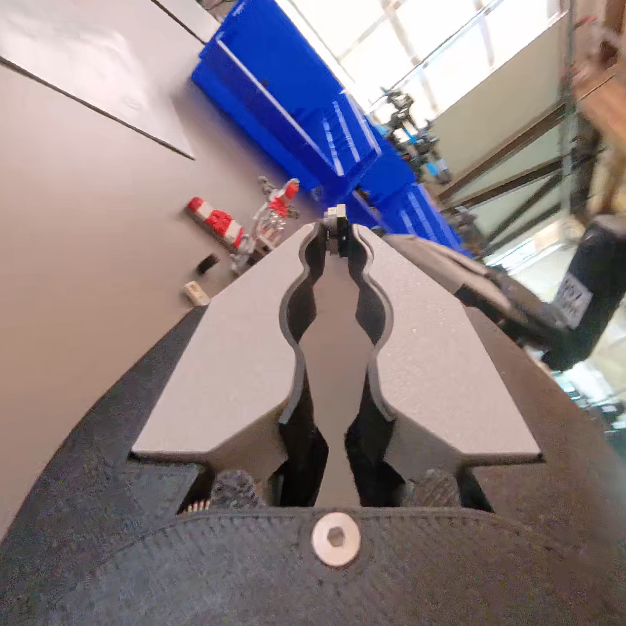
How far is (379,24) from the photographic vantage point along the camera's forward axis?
3.04 m

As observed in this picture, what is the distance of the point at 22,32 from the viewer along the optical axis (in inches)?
9.01

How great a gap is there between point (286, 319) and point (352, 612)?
57mm

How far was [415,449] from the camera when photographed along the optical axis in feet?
0.23

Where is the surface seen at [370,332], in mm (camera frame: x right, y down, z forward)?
(16, 5, 110)

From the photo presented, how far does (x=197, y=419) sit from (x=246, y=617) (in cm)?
3.2

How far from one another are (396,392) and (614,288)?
0.28 meters

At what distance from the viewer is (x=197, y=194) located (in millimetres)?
288

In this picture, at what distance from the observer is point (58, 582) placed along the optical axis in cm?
5.6

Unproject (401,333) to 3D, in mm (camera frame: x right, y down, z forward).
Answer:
(20, 4, 87)

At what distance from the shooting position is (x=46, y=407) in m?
0.14

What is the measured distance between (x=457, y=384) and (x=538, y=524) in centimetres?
2.5

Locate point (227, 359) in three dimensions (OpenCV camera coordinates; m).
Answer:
(-0.017, 0.009, 0.084)

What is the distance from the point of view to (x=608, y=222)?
0.27 meters

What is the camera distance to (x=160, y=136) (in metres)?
0.29

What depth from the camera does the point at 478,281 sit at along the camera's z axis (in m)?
0.28
